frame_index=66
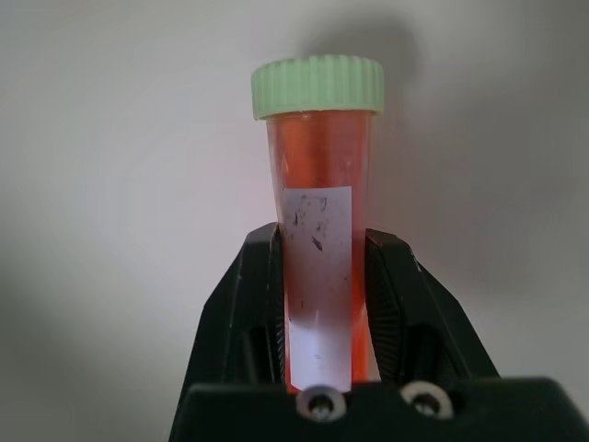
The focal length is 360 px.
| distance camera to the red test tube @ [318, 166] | 81 mm |
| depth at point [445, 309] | 67 mm |
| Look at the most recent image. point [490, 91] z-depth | 104 mm |
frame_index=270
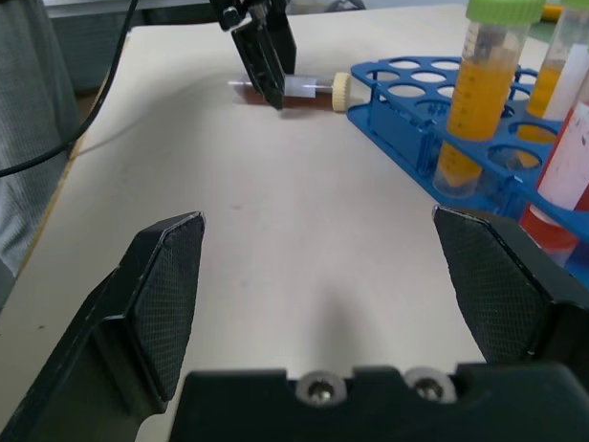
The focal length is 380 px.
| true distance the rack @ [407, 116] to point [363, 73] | 71 mm |
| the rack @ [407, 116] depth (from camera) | 251 mm |
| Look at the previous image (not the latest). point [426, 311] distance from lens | 66 mm |
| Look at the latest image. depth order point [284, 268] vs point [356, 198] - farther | point [356, 198] |
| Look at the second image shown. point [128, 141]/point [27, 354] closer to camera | point [27, 354] |
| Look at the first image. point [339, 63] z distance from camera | 74 mm |
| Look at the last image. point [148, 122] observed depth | 332 mm |
